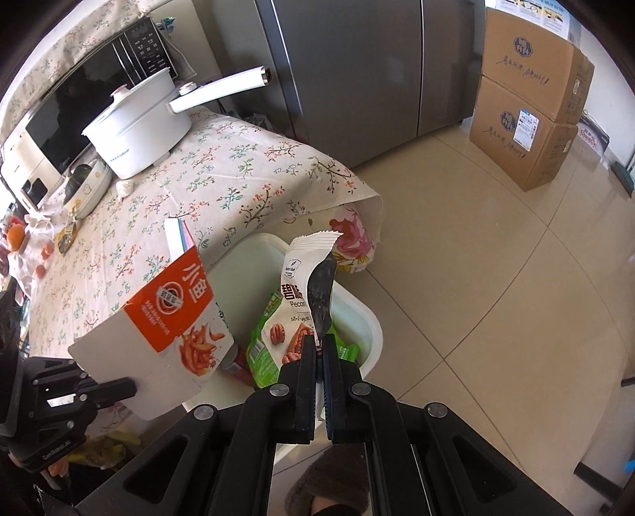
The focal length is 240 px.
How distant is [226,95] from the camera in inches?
12.76

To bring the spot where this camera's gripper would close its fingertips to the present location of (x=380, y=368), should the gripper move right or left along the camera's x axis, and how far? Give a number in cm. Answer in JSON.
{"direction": "right", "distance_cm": 12.0}

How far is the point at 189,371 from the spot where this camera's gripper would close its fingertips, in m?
0.132

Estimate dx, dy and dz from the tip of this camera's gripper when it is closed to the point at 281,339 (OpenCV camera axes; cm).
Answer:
(-2.5, 0.1, 1.8)

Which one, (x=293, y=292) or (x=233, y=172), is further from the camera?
(x=233, y=172)

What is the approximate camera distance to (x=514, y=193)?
1.913 ft

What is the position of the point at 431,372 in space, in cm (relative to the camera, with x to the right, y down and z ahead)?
(22.4, 18.6, 42.8)

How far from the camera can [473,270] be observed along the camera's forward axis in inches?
19.79

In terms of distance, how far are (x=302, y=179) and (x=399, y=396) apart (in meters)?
0.417

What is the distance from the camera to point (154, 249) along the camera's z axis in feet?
0.863

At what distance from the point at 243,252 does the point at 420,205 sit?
1.674 ft

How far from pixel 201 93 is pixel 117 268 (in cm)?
33.2

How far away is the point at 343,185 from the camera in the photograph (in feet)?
0.998

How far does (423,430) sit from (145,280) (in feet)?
1.002

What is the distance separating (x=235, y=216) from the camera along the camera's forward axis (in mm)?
255

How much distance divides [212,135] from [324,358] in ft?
1.563

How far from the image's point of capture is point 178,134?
1.248 feet

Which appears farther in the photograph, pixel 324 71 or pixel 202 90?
pixel 324 71

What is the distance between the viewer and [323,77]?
14.82 inches

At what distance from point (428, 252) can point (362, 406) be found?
539 mm

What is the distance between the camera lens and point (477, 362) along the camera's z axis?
16.38 inches

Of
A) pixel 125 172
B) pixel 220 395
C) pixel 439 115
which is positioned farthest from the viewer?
pixel 439 115

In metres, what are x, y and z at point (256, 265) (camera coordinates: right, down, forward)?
(-0.086, -0.019, 0.328)

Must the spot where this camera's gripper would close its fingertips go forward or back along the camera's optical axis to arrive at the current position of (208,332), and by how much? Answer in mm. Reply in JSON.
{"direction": "forward", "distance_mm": 62}

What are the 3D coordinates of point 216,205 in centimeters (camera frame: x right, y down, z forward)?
(-12.6, -9.0, 27.3)

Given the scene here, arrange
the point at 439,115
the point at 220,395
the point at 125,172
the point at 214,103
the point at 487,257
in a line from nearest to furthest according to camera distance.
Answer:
the point at 220,395, the point at 125,172, the point at 487,257, the point at 439,115, the point at 214,103

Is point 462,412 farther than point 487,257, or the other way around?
point 487,257
